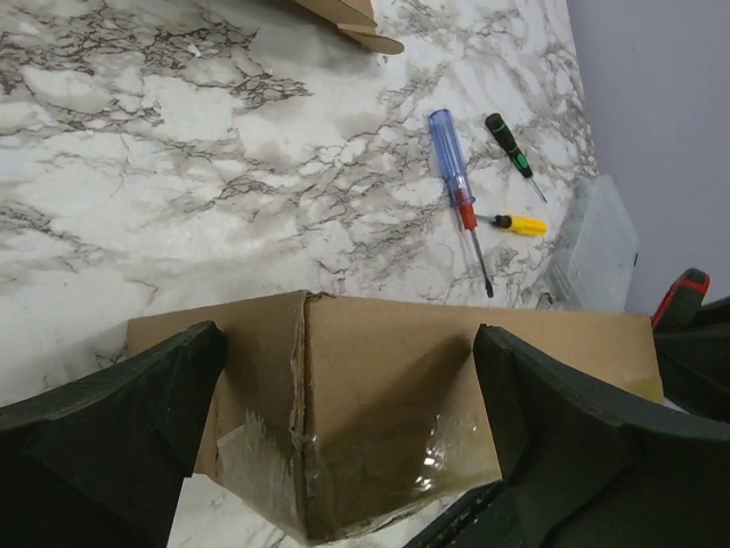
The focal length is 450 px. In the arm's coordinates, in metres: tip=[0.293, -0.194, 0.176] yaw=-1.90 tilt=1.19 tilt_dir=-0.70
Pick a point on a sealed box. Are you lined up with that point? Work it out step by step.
Sealed box: at (388, 389)
Spot straight below the gripper: (348, 336)
Gap right in the image ≈ -0.002 m
Gap up in the image ≈ -0.016 m
Image right, in the arm's axes = (cos(yaw), sin(yaw)) = (cos(-1.90), sin(-1.90)) = (-0.323, -0.946)
Image up, in the arm's axes = (-sin(yaw), cos(yaw)) = (0.946, -0.323)
Move = gap right × image right + gap up × image up = -0.002 × (-0.323, -0.946) + (-0.016) × (0.946, -0.323) = (-0.014, 0.007) m
Goal = tip + move = (0.293, -0.194) + (-0.014, 0.007) = (0.279, -0.187) m
Distance to move = √((-0.014)² + 0.007²) = 0.016 m
Lined up (within 0.02 m)? 0.016 < 0.02, so yes
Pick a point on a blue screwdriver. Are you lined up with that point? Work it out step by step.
Blue screwdriver: at (456, 171)
Spot straight below the gripper: (348, 336)
Gap right in the image ≈ 0.249 m
Gap up in the image ≈ 0.173 m
Image right, in the arm's axes = (cos(yaw), sin(yaw)) = (cos(-1.90), sin(-1.90)) = (-0.323, -0.946)
Image up, in the arm's axes = (-sin(yaw), cos(yaw)) = (0.946, -0.323)
Move = gap right × image right + gap up × image up = 0.249 × (-0.323, -0.946) + 0.173 × (0.946, -0.323) = (0.083, -0.291) m
Goal = tip + move = (0.293, -0.194) + (0.083, -0.291) = (0.376, -0.485) m
Distance to move = √(0.083² + (-0.291)²) = 0.303 m
Lined up (within 0.02 m)? 0.303 ≥ 0.02, so no
